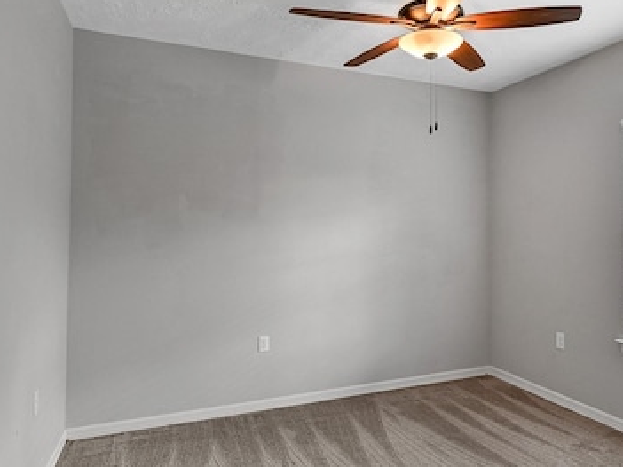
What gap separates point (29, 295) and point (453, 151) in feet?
11.1

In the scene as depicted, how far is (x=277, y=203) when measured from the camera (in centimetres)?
396

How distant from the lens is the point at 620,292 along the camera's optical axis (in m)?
3.23

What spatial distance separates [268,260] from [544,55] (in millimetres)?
2549

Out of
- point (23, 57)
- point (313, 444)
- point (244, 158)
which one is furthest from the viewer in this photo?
point (244, 158)

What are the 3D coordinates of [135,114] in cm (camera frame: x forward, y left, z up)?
(365, 116, 80)

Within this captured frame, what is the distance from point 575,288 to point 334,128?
2.25 m

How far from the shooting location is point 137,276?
3639 millimetres

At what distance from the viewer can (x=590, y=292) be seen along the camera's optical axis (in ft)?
11.4

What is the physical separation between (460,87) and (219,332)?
9.70 feet

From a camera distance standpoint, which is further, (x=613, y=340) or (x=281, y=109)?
(x=281, y=109)

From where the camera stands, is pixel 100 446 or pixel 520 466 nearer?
pixel 520 466

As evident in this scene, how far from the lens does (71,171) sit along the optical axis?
3526mm

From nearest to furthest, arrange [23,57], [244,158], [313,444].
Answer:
[23,57] → [313,444] → [244,158]

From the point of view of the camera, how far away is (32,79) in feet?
8.42

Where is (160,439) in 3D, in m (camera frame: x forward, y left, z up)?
(3.42, 0.95, -1.33)

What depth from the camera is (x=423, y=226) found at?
4386mm

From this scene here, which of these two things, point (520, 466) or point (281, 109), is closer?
point (520, 466)

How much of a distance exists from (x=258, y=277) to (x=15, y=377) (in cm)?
181

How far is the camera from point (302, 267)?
4.01m

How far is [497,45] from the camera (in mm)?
3410

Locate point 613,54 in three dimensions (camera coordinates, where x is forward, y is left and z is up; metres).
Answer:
(3.28, -2.09, 1.24)

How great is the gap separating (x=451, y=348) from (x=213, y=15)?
325cm
